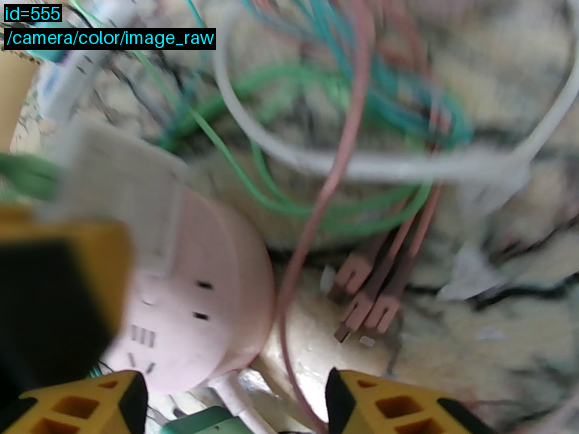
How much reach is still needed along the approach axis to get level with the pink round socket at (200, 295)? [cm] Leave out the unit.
4.0
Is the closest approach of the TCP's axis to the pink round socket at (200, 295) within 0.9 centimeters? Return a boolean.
False
